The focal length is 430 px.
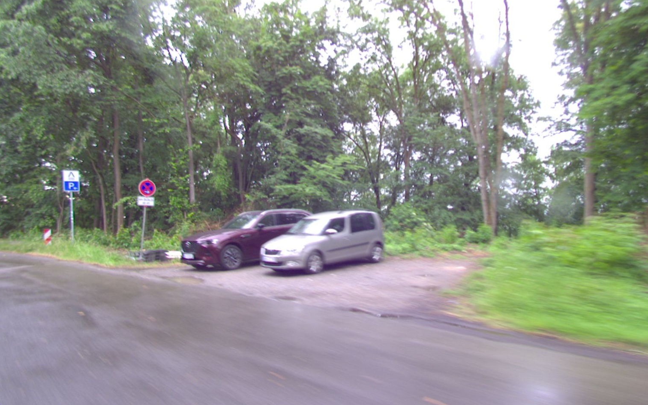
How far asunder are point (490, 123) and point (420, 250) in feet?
50.7

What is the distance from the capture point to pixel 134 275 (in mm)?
12987

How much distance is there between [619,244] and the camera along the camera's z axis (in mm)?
7465

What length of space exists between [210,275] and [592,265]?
9297mm

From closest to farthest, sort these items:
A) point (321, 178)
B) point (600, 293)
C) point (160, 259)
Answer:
point (600, 293) < point (160, 259) < point (321, 178)

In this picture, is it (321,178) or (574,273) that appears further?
(321,178)

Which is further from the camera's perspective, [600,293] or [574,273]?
[574,273]

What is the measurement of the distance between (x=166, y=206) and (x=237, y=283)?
59.4 feet

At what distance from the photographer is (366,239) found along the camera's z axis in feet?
40.9

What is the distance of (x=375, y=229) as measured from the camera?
498 inches

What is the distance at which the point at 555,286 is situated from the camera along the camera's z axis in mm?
6643

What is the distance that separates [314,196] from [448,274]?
13.0m

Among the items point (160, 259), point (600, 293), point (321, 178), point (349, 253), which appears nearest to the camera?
point (600, 293)

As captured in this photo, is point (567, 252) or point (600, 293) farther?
point (567, 252)

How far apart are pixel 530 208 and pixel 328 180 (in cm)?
1653

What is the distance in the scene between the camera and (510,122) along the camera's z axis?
28713 millimetres

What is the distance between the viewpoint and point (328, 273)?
11.5m

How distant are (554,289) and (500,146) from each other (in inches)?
889

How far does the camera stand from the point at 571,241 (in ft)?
27.5

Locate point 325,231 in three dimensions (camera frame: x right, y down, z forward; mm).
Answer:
(48, 749, 11435)

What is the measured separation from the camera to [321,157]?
24932mm

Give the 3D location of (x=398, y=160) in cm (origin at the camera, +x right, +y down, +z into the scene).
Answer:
(751, -412, 4266)

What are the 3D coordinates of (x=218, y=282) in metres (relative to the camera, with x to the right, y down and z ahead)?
(-2.62, 1.95, 10.87)
